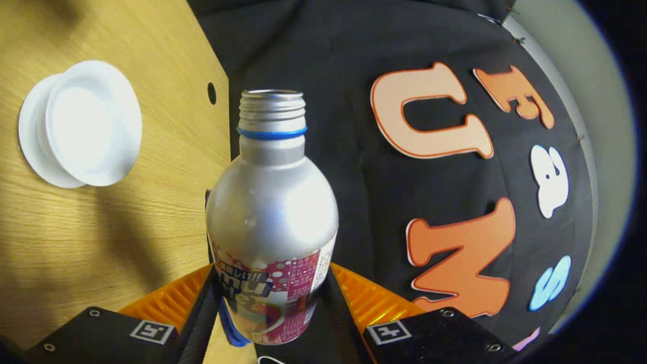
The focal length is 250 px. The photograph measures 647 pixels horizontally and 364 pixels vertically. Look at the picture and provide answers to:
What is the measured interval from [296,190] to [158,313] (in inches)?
3.46

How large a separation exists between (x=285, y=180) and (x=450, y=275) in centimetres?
42.6

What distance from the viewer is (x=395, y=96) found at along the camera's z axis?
0.477 meters

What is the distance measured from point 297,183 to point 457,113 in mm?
515

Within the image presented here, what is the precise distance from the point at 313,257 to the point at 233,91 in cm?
55.9

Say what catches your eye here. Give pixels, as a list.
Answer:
- white teacup (89, 122)
- silver water bottle (272, 209)

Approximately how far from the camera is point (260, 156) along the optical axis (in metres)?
0.088

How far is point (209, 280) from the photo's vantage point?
0.112 m

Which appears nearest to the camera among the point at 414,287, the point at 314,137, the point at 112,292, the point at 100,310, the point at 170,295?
the point at 100,310

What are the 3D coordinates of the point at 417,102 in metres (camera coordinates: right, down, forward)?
(0.211, -0.184, 0.472)

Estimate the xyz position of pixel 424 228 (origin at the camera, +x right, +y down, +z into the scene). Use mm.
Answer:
(179, 92, 395)

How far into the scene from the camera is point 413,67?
49.9cm

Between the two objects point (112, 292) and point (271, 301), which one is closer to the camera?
point (271, 301)

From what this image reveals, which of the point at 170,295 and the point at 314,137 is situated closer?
the point at 170,295

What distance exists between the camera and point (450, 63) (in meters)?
0.508

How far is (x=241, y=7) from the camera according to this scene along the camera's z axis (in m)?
0.447

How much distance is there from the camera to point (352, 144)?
0.452 m

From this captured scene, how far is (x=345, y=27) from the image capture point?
1.560ft
